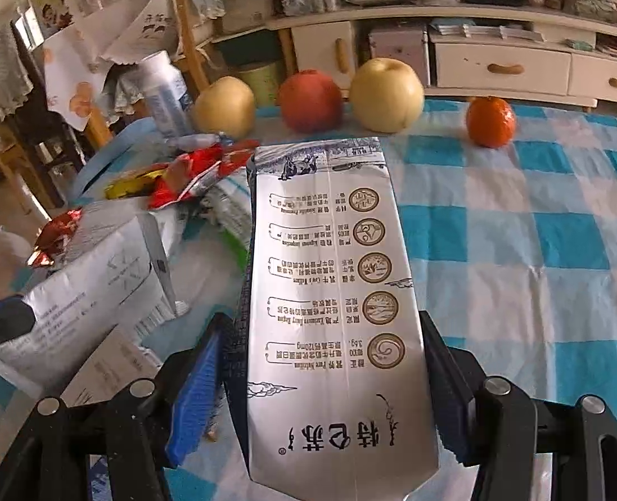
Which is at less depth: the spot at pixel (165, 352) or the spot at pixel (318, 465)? spot at pixel (318, 465)
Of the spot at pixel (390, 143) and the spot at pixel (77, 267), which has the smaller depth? spot at pixel (77, 267)
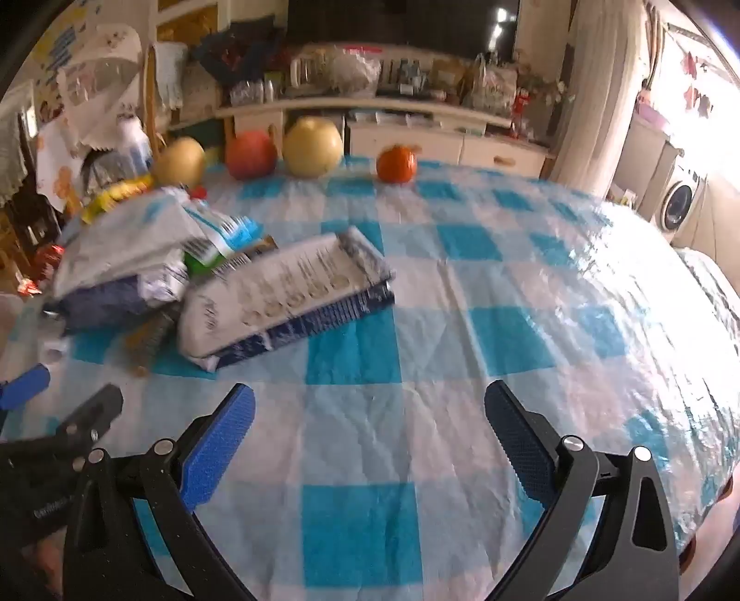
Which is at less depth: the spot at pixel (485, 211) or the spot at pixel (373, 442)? spot at pixel (373, 442)
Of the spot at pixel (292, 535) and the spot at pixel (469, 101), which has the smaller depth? spot at pixel (292, 535)
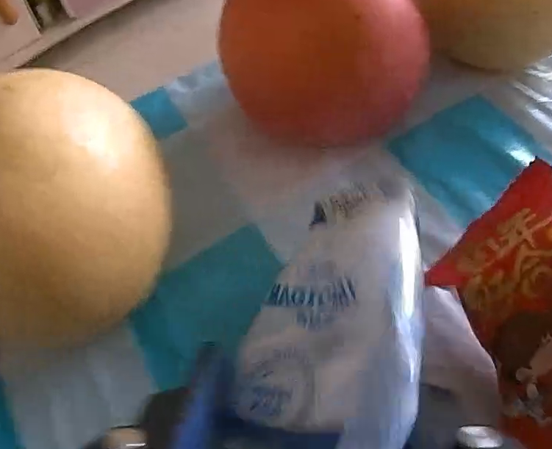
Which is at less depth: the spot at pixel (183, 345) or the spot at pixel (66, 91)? spot at pixel (66, 91)
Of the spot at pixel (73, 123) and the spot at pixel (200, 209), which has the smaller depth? spot at pixel (73, 123)
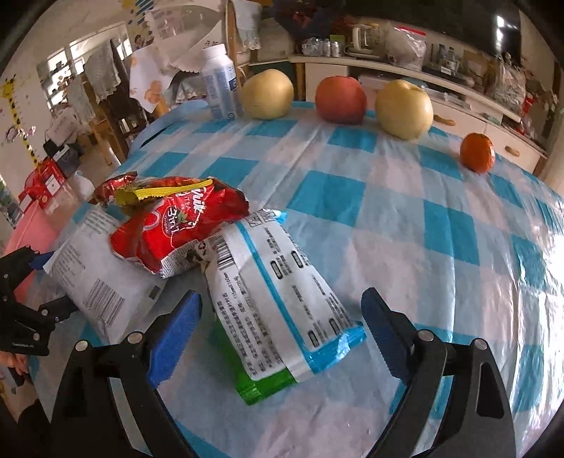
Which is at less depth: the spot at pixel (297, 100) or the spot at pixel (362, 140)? spot at pixel (362, 140)
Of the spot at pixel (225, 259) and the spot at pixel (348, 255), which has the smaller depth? spot at pixel (225, 259)
